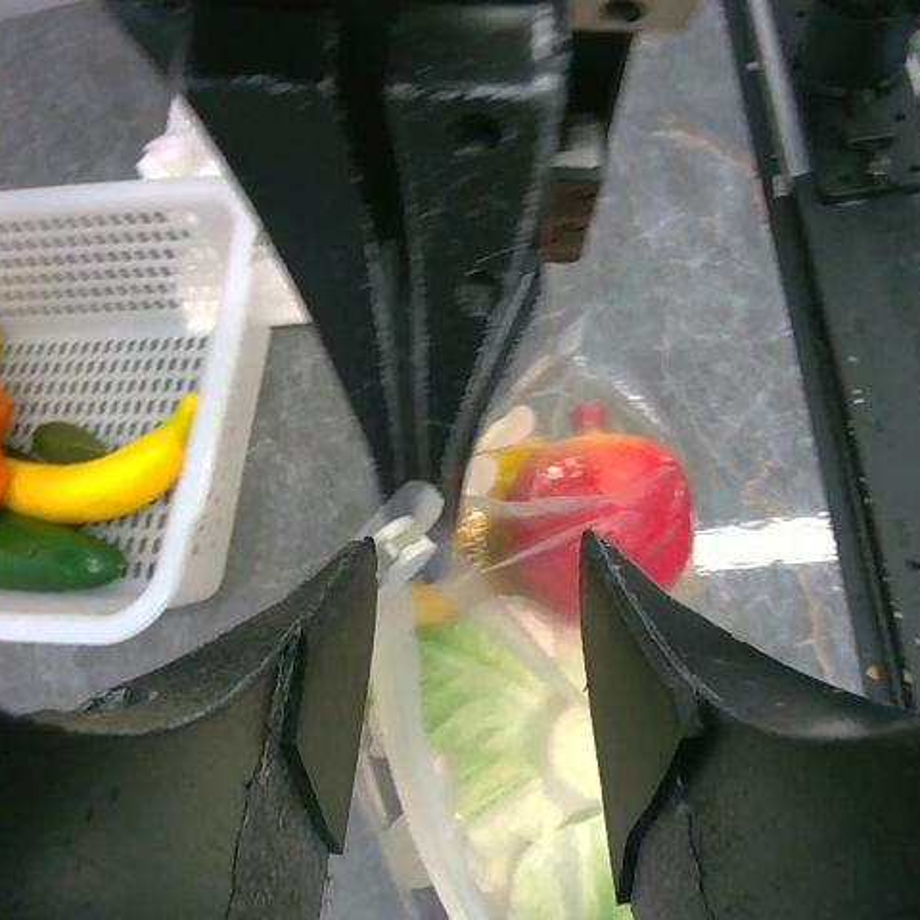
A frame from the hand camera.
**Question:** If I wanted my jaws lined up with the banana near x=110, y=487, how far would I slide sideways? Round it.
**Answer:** It comes to 22 centimetres left.

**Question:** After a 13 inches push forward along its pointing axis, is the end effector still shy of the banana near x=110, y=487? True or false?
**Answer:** False

